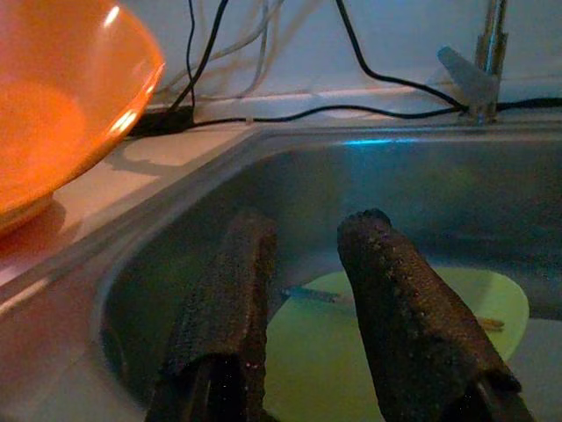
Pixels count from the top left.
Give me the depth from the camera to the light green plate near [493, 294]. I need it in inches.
Somewhere near 10.9 in.
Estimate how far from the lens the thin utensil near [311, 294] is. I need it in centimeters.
That's 38.5 cm.
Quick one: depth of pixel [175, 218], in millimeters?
262 mm from the camera.
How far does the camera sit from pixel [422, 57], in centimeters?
That's 41.0 cm.
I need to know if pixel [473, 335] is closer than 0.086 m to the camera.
yes
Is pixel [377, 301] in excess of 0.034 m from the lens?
yes
